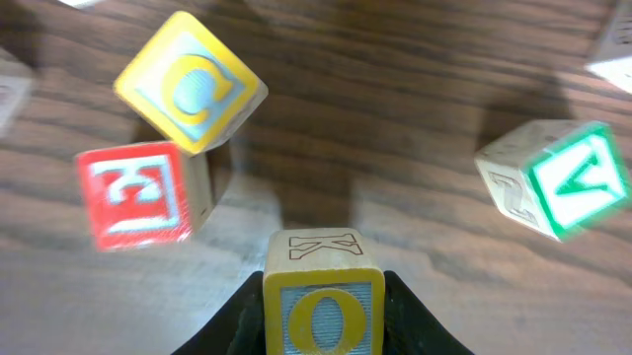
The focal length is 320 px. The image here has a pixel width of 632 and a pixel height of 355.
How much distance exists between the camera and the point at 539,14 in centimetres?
12.2

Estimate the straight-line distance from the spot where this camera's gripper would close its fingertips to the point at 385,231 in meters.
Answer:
0.050

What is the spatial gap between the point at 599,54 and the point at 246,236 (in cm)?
15.5

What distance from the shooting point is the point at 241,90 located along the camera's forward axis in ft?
0.300

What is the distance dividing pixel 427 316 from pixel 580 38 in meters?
0.128

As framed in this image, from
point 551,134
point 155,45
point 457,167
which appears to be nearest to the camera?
point 155,45

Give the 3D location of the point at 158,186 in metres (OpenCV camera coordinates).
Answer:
(-0.047, 0.003, 0.094)

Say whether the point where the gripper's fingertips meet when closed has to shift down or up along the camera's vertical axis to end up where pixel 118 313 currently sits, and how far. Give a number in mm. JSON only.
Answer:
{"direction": "down", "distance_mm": 23}

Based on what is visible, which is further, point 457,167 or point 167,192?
point 457,167

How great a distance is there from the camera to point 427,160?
129 millimetres

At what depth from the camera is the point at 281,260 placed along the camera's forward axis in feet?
0.276

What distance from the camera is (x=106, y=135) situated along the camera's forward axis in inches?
4.72

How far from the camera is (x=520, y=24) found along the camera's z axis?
0.122 metres

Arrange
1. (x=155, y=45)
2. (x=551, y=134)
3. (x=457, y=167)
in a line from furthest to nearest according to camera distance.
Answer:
(x=457, y=167) → (x=551, y=134) → (x=155, y=45)

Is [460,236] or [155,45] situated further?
[460,236]

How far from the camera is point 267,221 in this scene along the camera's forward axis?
130 millimetres

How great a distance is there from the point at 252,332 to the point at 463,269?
0.330 ft

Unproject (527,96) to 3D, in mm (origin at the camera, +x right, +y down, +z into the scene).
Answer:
(84, -33, 127)

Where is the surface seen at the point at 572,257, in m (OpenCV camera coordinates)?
(0.113, 0.036, 0.142)

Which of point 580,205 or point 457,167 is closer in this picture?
point 580,205

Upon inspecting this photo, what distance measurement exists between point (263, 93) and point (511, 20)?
3.88 inches

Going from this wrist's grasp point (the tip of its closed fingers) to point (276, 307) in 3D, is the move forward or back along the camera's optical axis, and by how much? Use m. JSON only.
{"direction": "back", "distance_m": 0.017}

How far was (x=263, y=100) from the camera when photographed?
121 mm

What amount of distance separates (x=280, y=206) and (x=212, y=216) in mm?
27

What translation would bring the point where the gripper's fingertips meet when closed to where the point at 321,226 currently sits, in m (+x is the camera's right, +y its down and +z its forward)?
(0.002, -0.014, 0.036)

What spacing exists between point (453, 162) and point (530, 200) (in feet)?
0.104

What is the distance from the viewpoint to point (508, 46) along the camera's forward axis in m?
0.123
